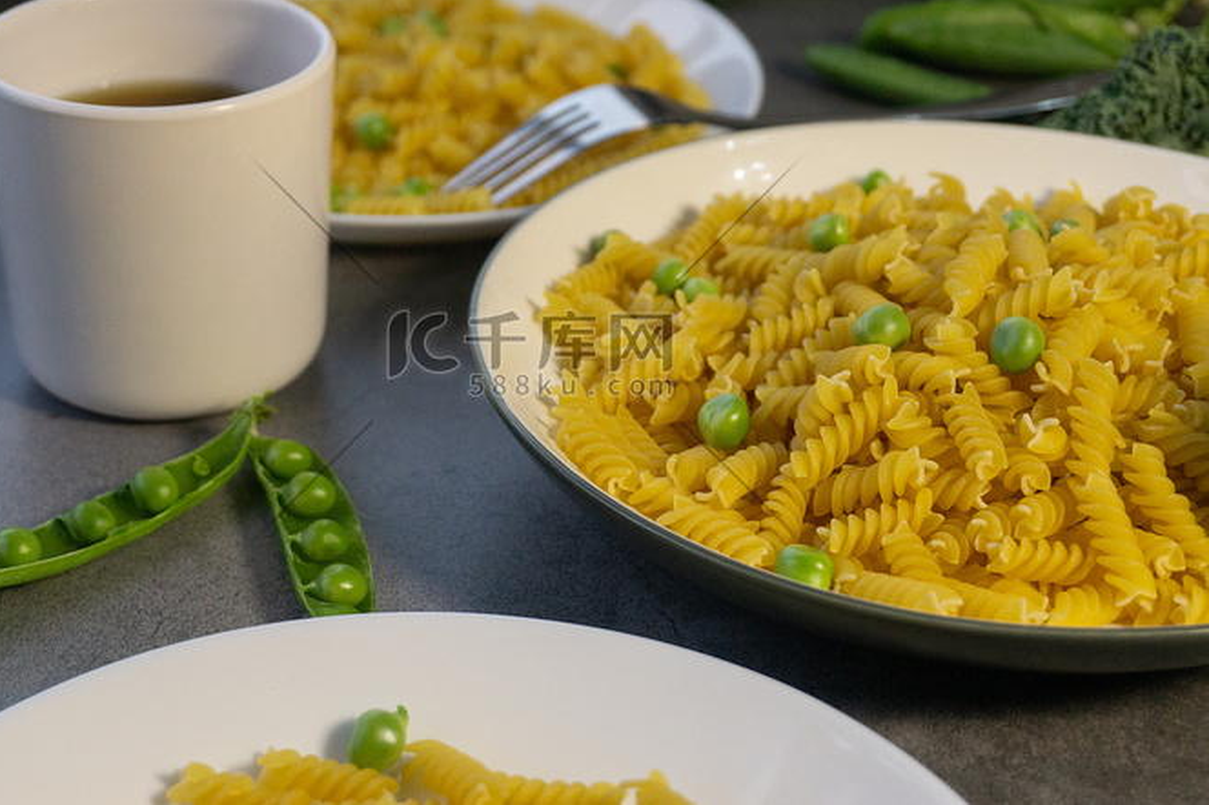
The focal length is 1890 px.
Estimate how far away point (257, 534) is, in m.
0.40
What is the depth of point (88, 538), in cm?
39.1
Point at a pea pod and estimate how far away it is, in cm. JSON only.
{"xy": [71, 529], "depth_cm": 39.3}
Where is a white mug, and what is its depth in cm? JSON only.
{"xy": [161, 193], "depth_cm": 39.1}
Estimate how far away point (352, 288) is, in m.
0.49
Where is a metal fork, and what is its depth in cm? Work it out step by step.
Pixel: (649, 112)
Edge pixels: (447, 183), (1107, 73)
Size in the image = √((1107 − 447)² + (183 − 73)²) = 669 px
True size ≈ 17.7 cm
Distance = focal length × true size / size in the image = 1890 × 17.7 / 669 = 50.0 cm
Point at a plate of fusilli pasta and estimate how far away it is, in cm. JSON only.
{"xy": [481, 61], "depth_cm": 53.9}
